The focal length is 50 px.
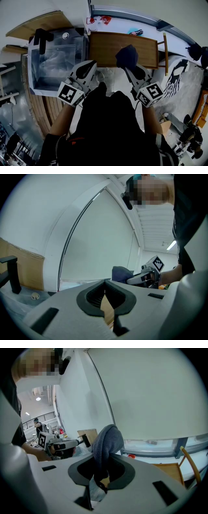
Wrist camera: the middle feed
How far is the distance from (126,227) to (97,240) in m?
1.24

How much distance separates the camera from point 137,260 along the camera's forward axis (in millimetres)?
2849

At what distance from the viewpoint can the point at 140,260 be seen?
2.84m

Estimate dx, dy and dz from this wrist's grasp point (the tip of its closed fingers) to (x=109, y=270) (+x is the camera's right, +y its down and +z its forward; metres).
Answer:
(0.101, 0.211, 0.811)

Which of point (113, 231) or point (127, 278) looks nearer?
point (127, 278)

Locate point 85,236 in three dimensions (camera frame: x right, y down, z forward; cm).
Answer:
(-21.9, -24.0, 54.0)

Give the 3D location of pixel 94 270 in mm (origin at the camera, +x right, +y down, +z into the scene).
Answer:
(-134, 203, 687)

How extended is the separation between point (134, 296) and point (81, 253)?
22.81 inches

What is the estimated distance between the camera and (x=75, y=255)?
1.625 ft

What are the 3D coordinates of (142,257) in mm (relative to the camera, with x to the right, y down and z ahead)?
(3151, 81, 3380)

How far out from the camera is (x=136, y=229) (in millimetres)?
1755

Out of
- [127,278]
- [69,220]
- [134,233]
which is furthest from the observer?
[134,233]

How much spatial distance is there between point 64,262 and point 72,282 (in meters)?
0.56

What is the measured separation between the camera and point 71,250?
1.511ft

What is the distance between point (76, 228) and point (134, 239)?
7.668 ft

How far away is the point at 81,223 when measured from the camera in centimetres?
48.3

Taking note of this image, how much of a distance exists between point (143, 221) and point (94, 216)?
7.330ft

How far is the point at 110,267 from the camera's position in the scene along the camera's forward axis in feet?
3.03

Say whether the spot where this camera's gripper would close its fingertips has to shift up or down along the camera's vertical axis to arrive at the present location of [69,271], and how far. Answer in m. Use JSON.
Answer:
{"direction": "down", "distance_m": 0.107}

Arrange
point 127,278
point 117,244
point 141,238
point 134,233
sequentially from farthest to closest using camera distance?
point 141,238 > point 134,233 > point 117,244 > point 127,278

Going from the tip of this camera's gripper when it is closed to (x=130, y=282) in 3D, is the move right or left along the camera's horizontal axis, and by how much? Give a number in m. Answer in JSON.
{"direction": "right", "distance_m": 0.100}

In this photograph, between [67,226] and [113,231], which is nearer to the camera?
[67,226]

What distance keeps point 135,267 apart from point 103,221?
118.14 inches

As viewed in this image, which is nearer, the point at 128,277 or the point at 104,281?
the point at 104,281

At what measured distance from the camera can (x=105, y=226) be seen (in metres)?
0.74

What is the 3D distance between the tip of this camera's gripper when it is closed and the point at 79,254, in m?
0.51

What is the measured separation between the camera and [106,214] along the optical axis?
711 mm
